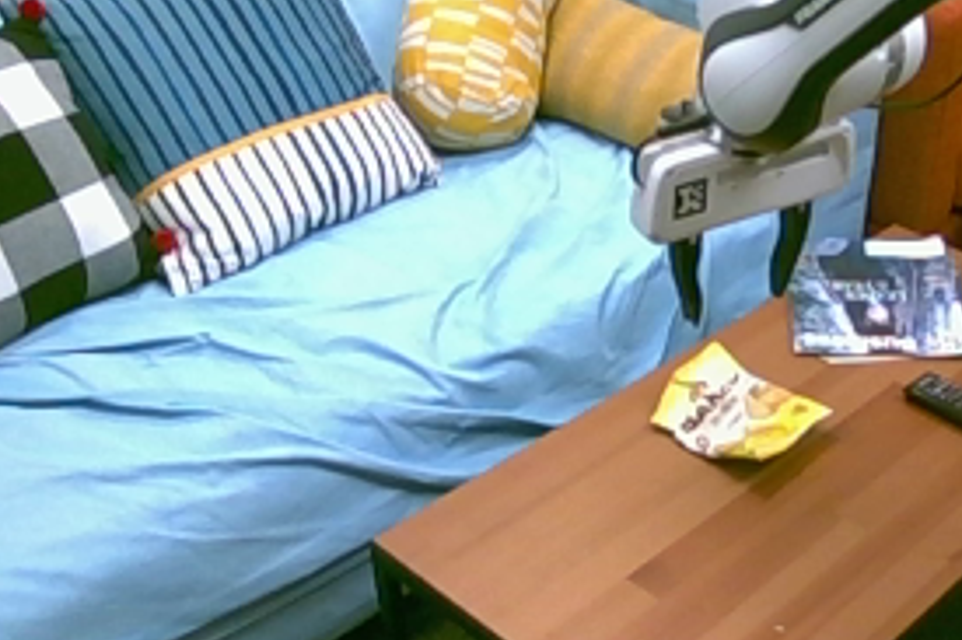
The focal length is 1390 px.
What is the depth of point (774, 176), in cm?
112.1
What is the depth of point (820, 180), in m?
1.150
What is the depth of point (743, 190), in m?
1.111
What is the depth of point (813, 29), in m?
0.865
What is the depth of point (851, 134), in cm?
113.3
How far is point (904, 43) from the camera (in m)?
0.961
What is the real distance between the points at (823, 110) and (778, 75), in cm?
4.8
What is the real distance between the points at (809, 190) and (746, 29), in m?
0.273
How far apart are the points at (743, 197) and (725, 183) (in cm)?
2.5
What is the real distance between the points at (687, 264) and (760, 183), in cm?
8.8
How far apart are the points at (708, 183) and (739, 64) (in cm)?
19.5
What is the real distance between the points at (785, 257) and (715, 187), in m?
0.124
